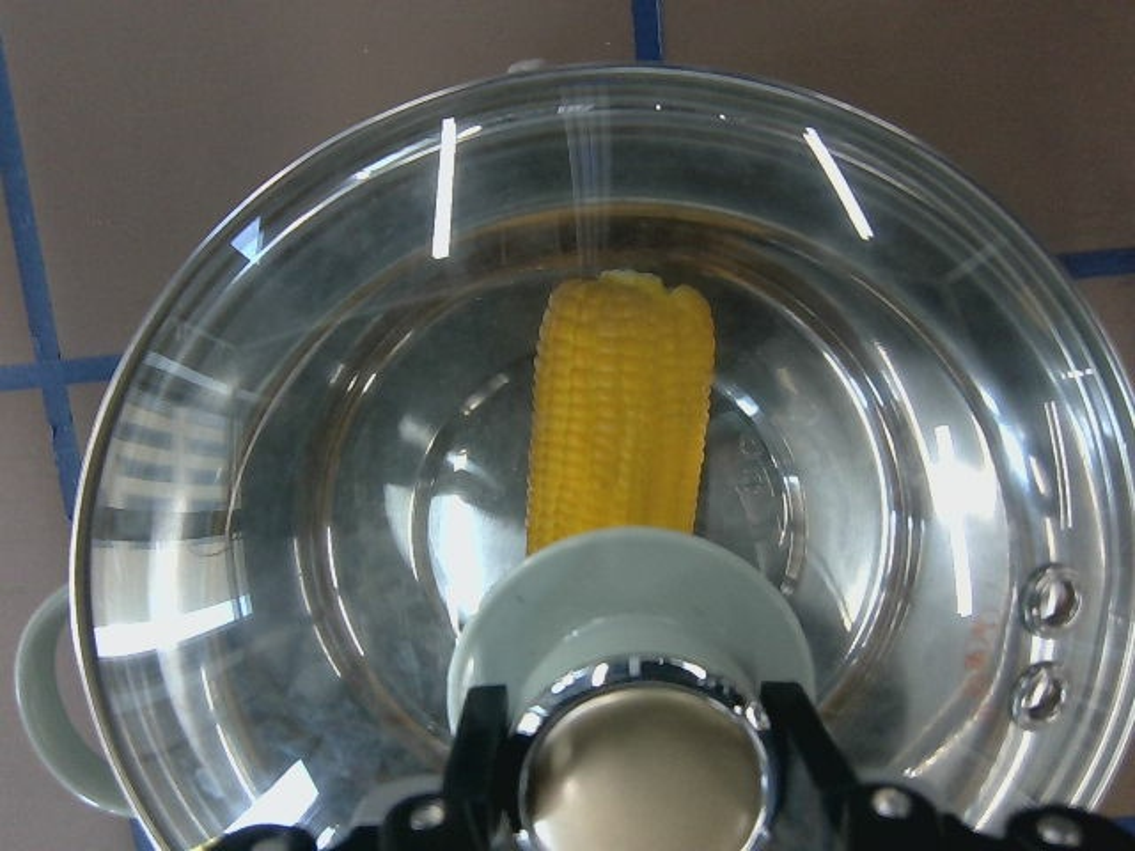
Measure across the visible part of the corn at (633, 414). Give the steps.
Actual size ~ 5.0 cm
Opposite edges: (533, 409), (708, 419)
Size in pixels = sqrt((708 - 533)**2 + (419 - 409)**2) = 175 px
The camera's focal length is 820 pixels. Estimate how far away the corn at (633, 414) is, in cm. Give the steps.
Distance from the camera = focal length * actual size / size in pixels = 820 * 5.0 / 175 = 23.4 cm
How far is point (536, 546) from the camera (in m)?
0.239
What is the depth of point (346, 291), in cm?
19.2
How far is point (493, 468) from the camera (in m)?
0.284
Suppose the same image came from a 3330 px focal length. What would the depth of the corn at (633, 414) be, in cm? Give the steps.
Distance from the camera = focal length * actual size / size in pixels = 3330 * 5.0 / 175 = 95.1 cm
